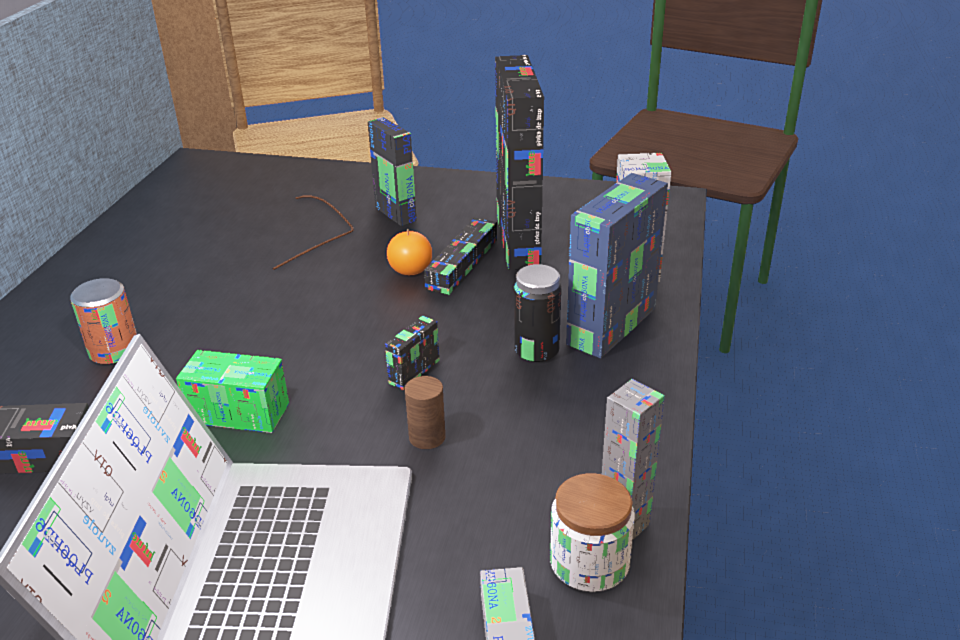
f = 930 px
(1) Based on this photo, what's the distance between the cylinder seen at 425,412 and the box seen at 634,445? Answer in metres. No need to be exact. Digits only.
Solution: 0.3
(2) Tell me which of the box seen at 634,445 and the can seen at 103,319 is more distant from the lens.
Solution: can
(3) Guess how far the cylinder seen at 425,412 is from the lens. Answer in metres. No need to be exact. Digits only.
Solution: 1.2
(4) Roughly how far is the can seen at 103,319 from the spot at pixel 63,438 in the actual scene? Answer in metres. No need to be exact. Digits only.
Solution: 0.2
